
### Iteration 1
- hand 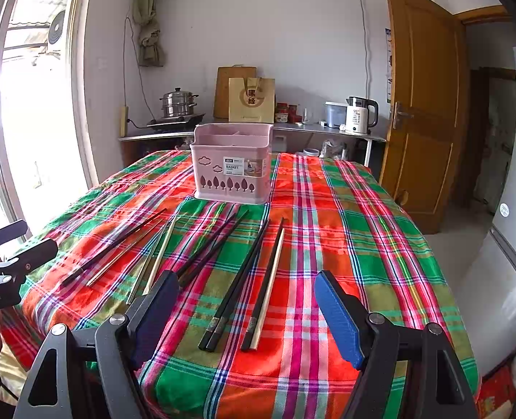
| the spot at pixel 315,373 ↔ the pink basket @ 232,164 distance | 347mm |
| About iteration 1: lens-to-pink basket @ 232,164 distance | 397mm |

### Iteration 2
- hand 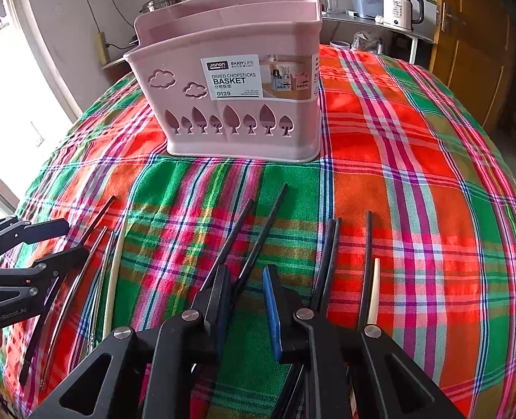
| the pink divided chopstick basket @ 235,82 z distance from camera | 132mm |
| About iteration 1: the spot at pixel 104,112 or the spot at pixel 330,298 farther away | the spot at pixel 104,112 |
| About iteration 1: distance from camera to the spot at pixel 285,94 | 1585mm |
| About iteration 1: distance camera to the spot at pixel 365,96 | 1485mm |
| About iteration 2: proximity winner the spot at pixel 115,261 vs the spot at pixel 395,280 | the spot at pixel 395,280 |
